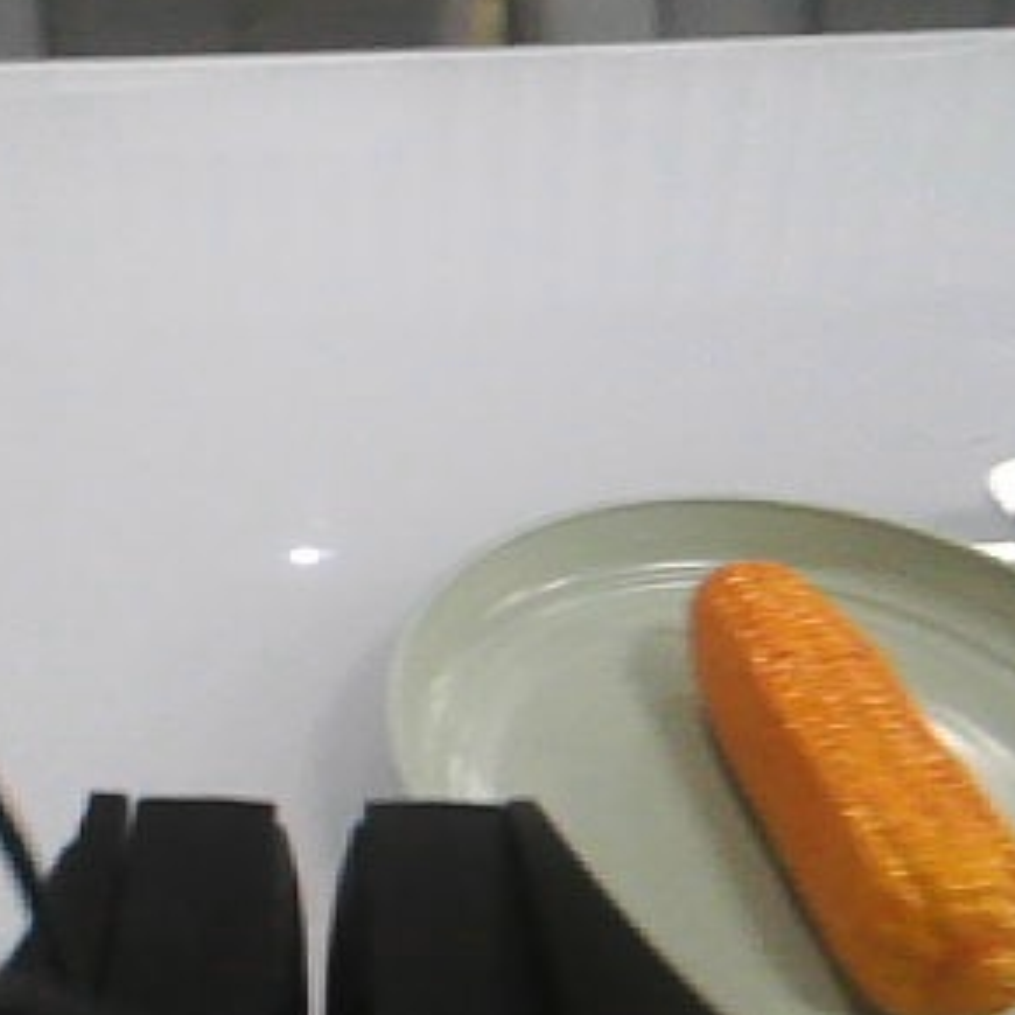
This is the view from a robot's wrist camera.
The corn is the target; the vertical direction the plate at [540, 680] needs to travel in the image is down.
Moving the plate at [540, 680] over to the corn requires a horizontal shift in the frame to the right.
